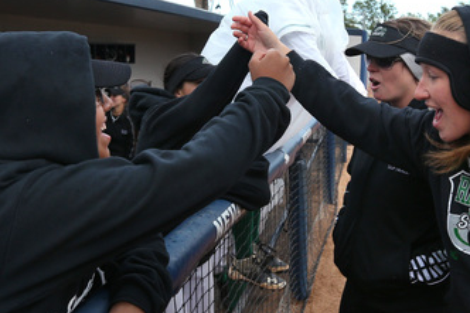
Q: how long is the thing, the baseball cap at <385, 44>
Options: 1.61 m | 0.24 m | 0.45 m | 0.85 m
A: 0.24 m
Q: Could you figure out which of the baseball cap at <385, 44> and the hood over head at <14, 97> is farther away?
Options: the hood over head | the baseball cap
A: the baseball cap
